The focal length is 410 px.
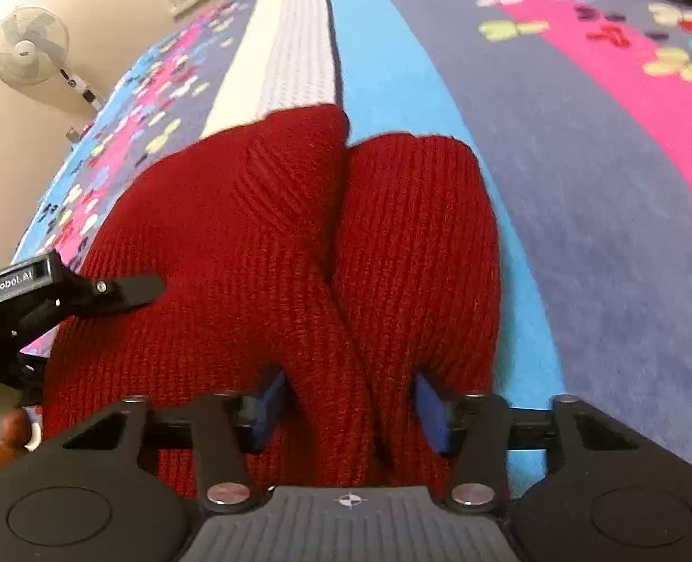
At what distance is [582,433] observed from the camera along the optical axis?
3.02 inches

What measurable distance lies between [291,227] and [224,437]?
10.7cm

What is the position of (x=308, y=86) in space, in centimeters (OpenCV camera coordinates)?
(-4.6, -23.6, 46.4)

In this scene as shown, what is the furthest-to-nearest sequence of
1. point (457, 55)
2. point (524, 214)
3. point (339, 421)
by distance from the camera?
point (457, 55)
point (524, 214)
point (339, 421)

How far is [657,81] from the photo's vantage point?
25.1cm

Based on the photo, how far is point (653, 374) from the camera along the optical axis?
0.508ft

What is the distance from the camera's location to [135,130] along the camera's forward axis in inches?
27.97

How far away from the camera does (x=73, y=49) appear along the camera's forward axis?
1567 mm

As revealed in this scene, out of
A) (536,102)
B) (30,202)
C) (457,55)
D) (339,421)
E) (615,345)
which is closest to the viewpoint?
(339,421)

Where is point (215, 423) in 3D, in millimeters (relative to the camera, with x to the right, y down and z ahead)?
(-27, 30, 80)

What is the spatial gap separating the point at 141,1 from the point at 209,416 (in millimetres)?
2255

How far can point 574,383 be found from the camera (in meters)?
0.172

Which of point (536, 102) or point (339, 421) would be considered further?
point (536, 102)

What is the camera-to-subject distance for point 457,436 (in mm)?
86

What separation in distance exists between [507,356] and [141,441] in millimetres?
174

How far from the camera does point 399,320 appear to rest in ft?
0.479

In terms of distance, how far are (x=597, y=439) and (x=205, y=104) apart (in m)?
0.670

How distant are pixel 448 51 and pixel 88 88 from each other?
208.7cm

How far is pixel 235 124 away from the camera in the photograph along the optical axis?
19.35 inches

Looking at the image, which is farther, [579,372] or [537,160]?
[537,160]

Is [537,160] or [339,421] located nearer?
[339,421]

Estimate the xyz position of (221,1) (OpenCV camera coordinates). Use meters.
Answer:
(-0.597, -1.325, 1.584)

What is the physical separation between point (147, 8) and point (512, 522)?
7.560ft
